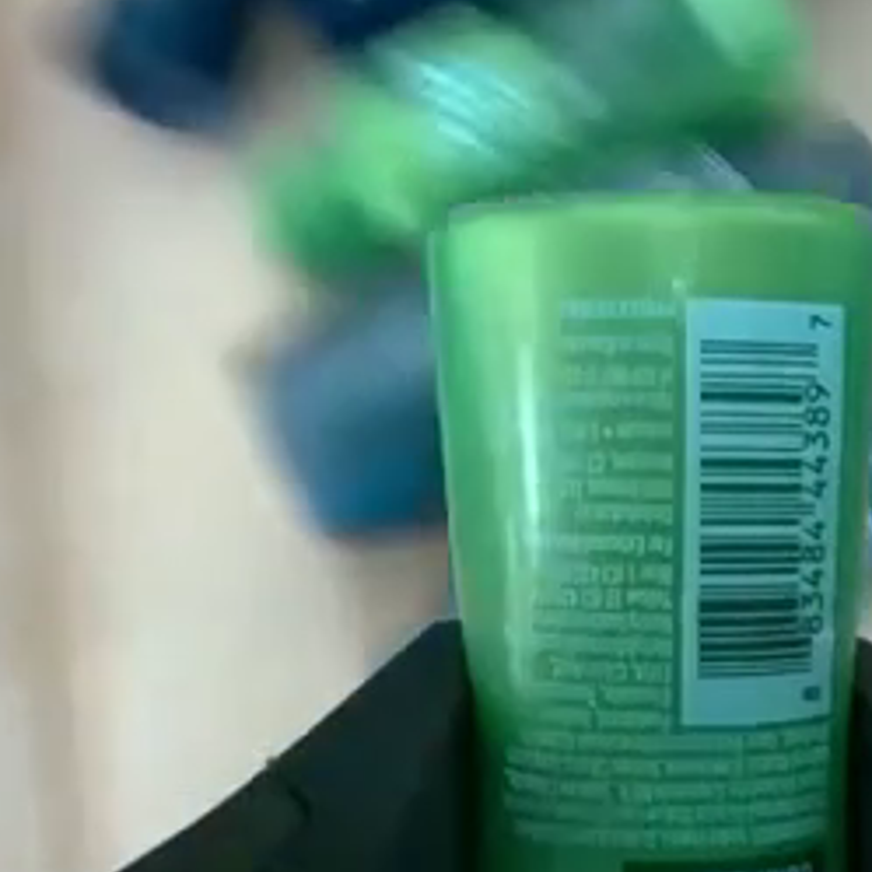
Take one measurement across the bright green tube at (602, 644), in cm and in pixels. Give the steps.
Physical size ≈ 3.0 cm
Edge pixels: (464, 644), (856, 644)
Size in the image = 856 - 464 = 392 px
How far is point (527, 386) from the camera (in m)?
0.081
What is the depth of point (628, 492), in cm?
7.9
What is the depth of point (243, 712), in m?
0.200
